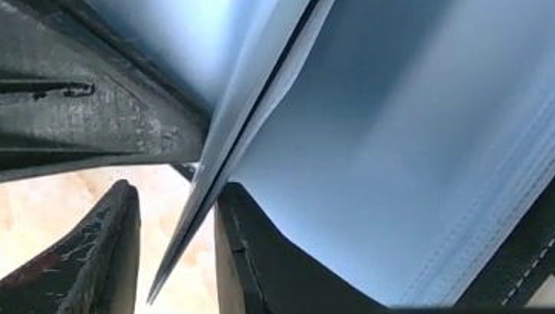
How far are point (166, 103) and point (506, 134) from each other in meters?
0.084

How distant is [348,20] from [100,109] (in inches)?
2.74

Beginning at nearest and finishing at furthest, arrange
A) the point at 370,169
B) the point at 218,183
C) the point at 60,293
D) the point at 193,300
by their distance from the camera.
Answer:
the point at 60,293
the point at 218,183
the point at 370,169
the point at 193,300

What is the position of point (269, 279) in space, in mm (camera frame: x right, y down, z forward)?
(-1, 16, 90)

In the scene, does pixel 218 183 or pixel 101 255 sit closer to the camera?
pixel 101 255

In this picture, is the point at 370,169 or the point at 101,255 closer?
the point at 101,255

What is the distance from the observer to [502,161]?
0.160 metres

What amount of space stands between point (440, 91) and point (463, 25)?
1.6cm

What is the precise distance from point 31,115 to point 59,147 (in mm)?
12

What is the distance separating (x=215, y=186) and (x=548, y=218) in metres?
0.075

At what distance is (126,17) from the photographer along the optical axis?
0.663 feet

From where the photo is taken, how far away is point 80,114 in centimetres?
17.6

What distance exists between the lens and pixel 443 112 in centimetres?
16.5

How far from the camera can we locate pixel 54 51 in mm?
166

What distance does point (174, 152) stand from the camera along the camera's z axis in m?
0.183

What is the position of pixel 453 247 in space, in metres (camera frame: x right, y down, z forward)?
(0.042, 0.021, 0.169)

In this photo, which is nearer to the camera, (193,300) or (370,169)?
(370,169)

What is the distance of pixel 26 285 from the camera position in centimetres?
8.5

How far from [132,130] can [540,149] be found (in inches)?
3.97

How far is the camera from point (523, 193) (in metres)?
0.159

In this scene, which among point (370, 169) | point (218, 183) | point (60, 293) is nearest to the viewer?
point (60, 293)

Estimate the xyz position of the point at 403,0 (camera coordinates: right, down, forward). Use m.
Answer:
(0.030, -0.038, 0.164)

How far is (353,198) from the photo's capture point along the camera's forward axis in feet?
0.587
